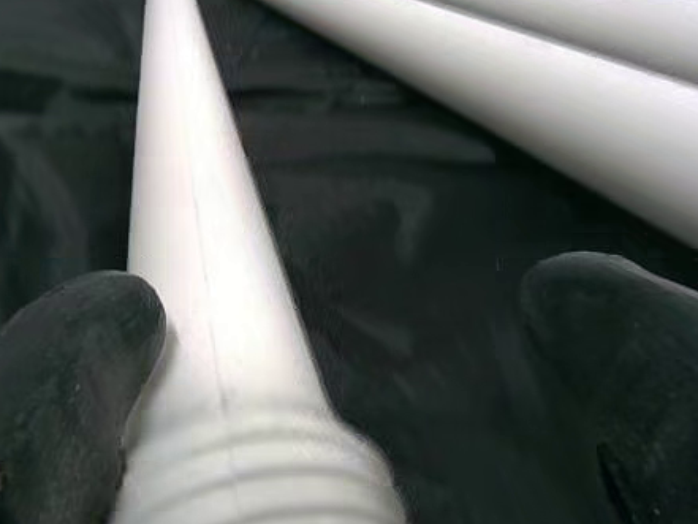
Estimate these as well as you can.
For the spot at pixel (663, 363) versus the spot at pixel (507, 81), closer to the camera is the spot at pixel (663, 363).
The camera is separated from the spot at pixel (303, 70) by 258mm.
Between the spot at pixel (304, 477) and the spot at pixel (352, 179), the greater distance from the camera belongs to the spot at pixel (352, 179).
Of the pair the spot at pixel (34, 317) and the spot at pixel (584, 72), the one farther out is the spot at pixel (584, 72).
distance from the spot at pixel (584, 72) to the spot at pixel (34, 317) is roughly 153mm
